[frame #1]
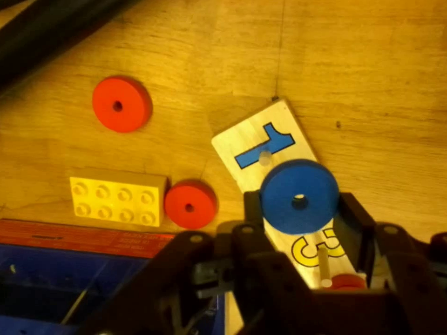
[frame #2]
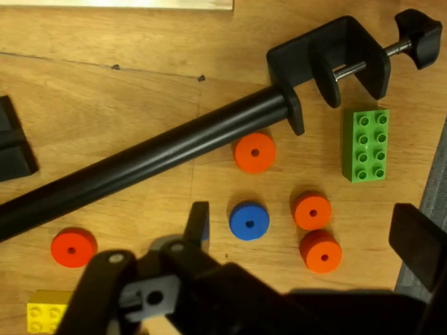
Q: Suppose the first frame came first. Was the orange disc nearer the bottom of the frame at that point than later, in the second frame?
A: no
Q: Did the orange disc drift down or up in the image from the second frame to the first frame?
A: up
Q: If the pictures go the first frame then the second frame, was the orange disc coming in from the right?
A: no
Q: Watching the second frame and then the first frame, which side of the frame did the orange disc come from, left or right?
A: right
